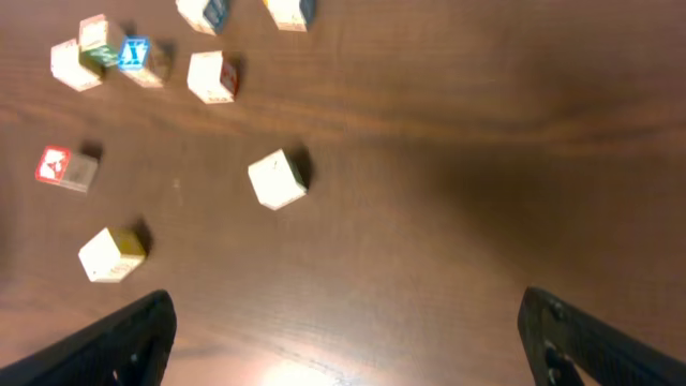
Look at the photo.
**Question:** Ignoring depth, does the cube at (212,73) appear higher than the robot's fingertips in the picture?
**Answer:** yes

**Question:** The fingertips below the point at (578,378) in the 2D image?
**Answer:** no

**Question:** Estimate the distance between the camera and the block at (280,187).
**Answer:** 25.8 cm

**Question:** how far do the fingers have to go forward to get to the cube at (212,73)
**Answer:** 23.5 cm

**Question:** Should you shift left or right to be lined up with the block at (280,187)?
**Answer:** left

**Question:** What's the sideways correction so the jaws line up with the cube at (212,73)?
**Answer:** left: 10.9 cm

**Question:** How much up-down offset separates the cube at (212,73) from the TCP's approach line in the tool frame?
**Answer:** up: 4.0 cm

